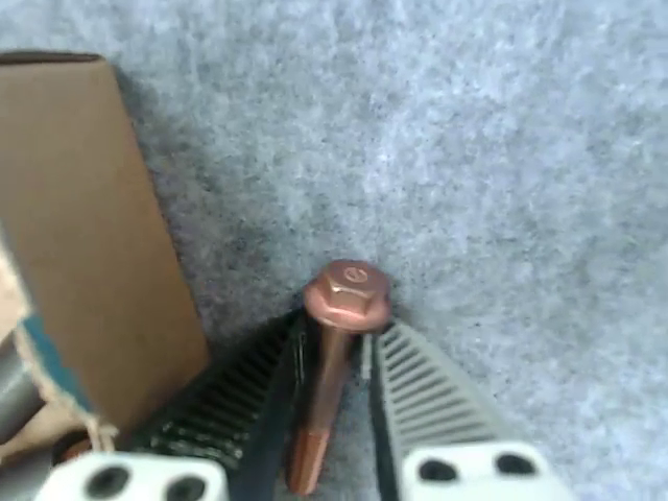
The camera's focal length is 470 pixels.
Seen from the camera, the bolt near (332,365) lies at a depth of 11 cm.
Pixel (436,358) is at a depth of 10 cm.
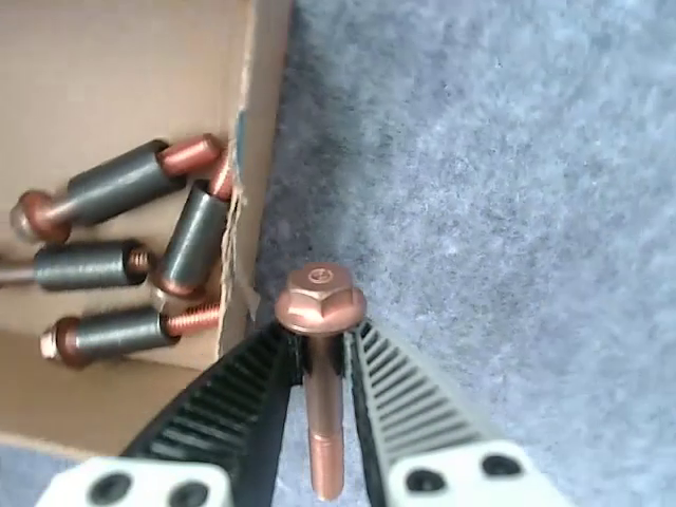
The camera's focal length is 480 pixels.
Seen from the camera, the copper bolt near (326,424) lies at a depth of 13 cm.
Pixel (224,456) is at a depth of 8 cm.
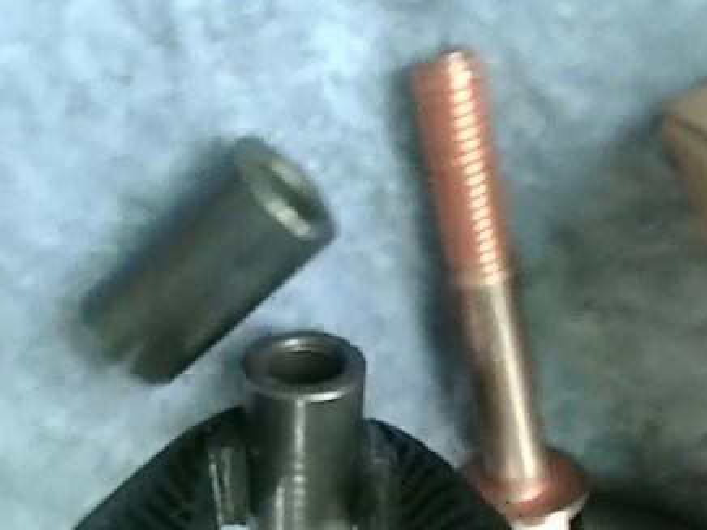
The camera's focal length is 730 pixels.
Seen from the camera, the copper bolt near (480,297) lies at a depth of 10 cm.
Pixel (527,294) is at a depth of 11 cm.
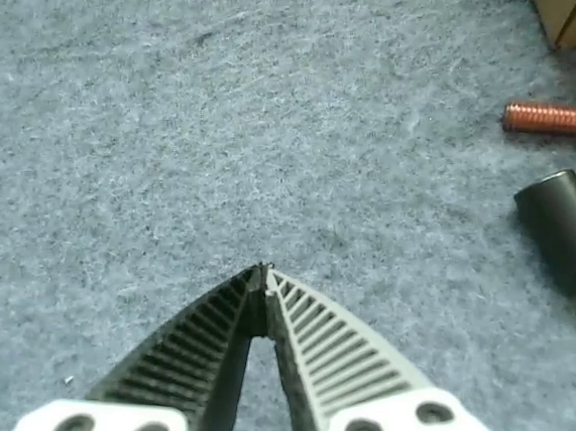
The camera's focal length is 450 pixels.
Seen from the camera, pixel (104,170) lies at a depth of 18 cm.
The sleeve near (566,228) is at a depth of 13 cm.
